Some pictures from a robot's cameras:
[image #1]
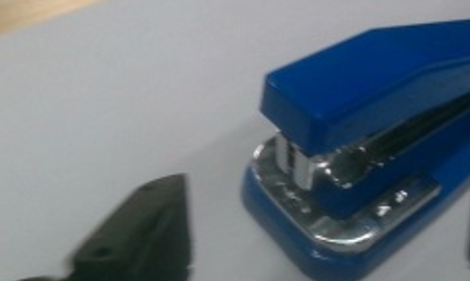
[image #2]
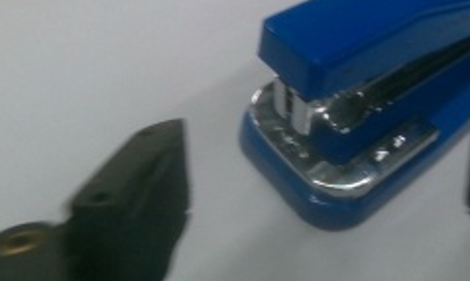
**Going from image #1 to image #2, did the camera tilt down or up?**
Down

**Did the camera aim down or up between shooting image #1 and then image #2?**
Down

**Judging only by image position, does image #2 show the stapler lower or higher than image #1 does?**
Higher

